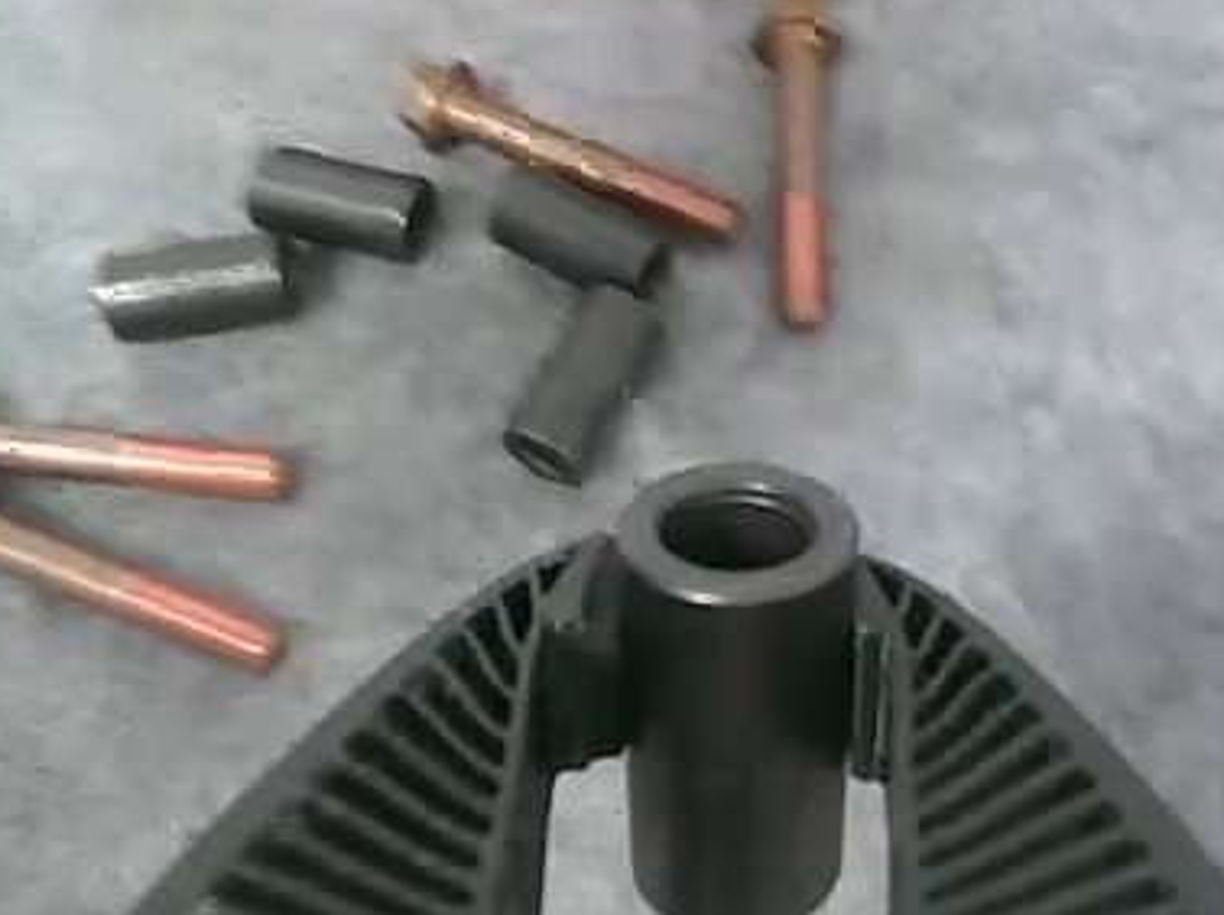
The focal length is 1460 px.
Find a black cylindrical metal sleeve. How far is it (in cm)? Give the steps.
Location: (699, 695)
Edge pixels: (628, 700), (852, 700)
Span in the image = 852 − 628 = 224 px
Physical span ≈ 1.9 cm
Distance = focal length × physical span / span in the image = 1460 × 1.9 / 224 = 12.4 cm
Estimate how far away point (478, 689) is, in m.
0.11
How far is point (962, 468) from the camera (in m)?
0.28
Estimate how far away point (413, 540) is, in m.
0.27
